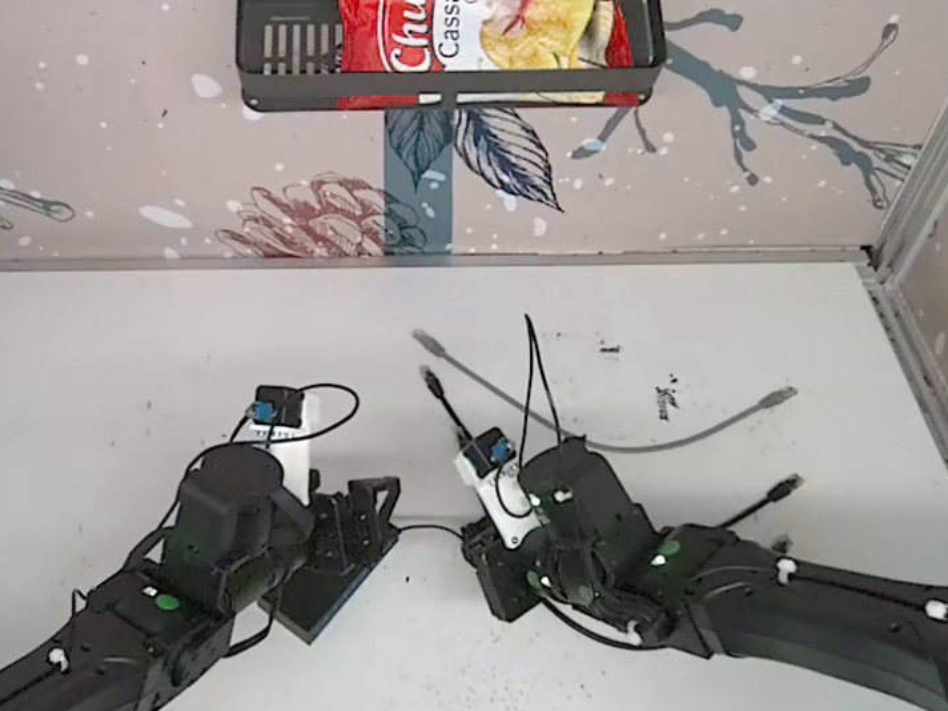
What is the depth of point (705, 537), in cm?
66.0
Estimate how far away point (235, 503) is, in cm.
63.1
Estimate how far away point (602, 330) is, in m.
1.18
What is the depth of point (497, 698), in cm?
87.9
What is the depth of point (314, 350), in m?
1.16
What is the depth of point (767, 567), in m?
0.60
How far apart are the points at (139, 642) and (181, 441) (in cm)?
49.2
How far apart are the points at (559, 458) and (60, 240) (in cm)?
80.8
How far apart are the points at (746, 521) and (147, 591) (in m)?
0.65
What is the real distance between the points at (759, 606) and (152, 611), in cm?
37.6
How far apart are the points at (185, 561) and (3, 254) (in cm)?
77.7
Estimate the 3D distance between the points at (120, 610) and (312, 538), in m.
0.18
